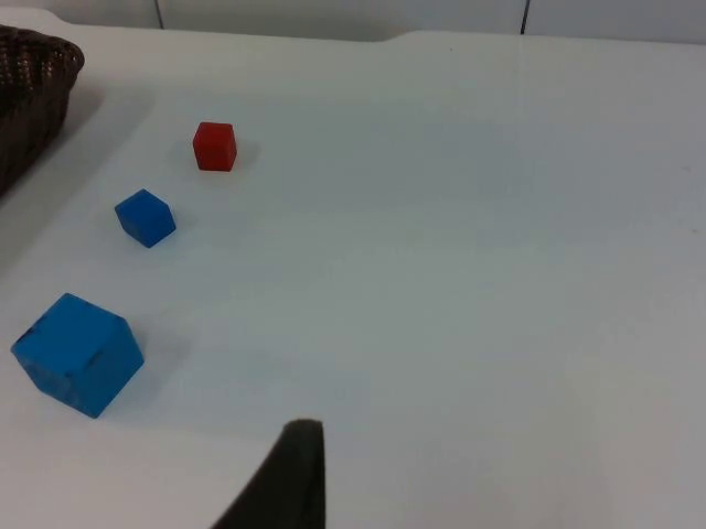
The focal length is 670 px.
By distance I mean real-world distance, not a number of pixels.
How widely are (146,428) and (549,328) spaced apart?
28.1cm

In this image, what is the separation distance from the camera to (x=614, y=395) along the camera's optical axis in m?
0.443

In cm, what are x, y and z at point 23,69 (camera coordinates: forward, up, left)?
(59.4, 18.8, 28.7)

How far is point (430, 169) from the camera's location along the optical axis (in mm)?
590

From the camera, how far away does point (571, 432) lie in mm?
425

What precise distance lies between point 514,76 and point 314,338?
0.373 metres

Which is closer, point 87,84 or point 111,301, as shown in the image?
point 111,301

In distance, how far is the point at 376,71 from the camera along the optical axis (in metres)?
0.689

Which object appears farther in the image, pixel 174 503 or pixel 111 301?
pixel 111 301

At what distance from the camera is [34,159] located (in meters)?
0.589

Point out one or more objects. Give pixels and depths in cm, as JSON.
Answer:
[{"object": "small blue cube", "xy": [146, 216], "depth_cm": 51.7}, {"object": "big blue cube", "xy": [78, 353], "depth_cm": 40.8}, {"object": "small red cube", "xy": [215, 146], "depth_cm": 57.0}]

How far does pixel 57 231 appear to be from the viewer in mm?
544

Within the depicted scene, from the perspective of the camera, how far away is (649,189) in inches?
22.47

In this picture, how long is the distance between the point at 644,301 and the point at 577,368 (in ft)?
0.274

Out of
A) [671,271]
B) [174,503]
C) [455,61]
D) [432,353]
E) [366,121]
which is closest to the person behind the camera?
[174,503]

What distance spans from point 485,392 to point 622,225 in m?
0.201

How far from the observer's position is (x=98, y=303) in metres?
0.497

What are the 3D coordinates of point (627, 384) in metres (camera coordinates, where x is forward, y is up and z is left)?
(0.448, -0.067, -0.182)
